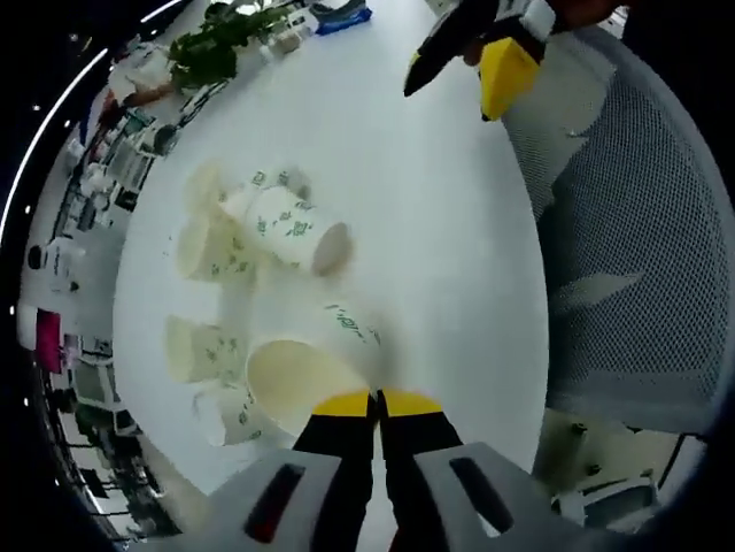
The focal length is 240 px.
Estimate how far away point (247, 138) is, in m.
0.353
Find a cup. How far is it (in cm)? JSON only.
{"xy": [281, 223], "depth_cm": 18.8}
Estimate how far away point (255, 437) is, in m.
0.165
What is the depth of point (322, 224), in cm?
19.0
